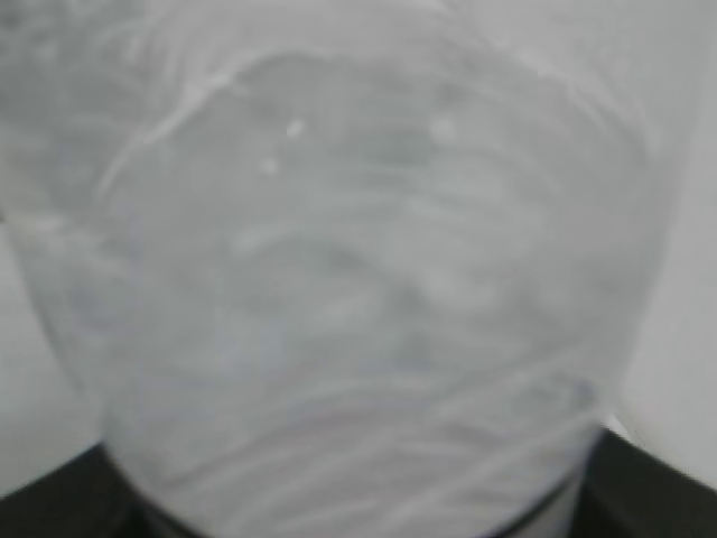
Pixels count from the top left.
Which would the camera see as farther away: the point at (x=691, y=469) or the point at (x=20, y=330)?
=> The farther one is the point at (x=691, y=469).
Need to know if the point at (x=700, y=402) is further from the camera than the point at (x=21, y=413). Return a boolean.
=> true
Distance of the point at (x=680, y=232) from the lens? Roughly is fine.
=> It's roughly 40 centimeters from the lens.
In this picture, how far from the camera is the point at (x=686, y=230)? Roughly is fine.
=> I'd say 39 centimeters.
How far away from the viewer does the point at (x=650, y=443) sit? Roughly is fine.
=> Looks like 43 centimeters.
